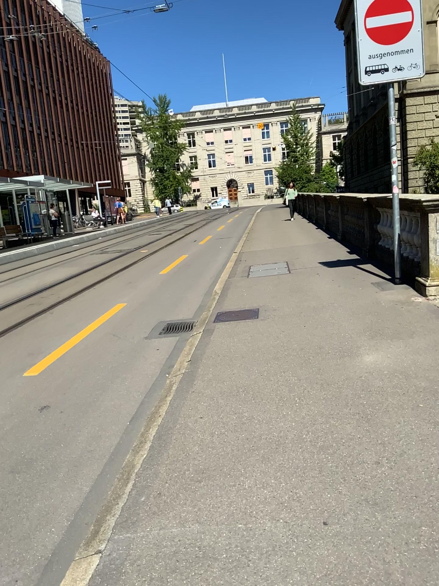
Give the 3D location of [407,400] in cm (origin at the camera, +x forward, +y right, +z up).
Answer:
(300, 115, -67)

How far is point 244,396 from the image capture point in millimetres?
3373

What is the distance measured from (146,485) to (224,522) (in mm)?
548

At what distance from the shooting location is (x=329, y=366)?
3.69 meters

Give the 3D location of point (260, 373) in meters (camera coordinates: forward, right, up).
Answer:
(3.76, 0.31, -0.63)

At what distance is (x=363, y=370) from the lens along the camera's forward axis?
3523 mm

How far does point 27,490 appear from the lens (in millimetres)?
2703

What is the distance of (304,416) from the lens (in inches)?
116

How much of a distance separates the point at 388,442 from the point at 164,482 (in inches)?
46.6

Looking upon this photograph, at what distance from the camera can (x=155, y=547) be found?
2.01 m

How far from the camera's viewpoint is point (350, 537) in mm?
1913

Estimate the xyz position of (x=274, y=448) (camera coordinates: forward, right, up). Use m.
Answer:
(2.63, 0.29, -0.85)

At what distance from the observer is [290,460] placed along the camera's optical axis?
2.50 m

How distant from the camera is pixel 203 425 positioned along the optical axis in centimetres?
303

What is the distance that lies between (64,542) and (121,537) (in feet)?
0.97
